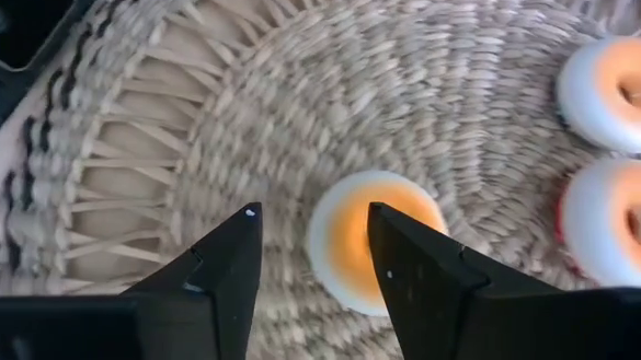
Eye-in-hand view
(1) how much to move the arm left or right and up or down so it lines up with the orange donut at [347, 237]
No need to be exact.
Solution: right 1 cm, down 1 cm
